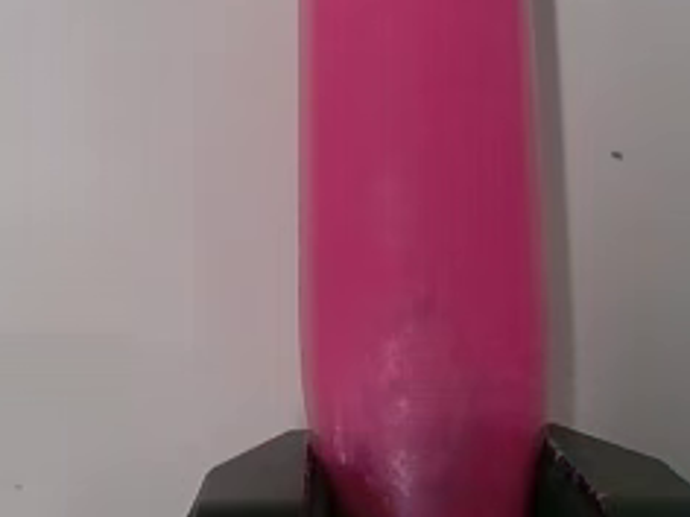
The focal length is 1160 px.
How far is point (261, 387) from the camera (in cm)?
10.3
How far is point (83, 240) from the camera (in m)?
0.105
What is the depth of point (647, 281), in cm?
10.8
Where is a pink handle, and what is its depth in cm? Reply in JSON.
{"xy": [419, 249], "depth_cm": 9.2}
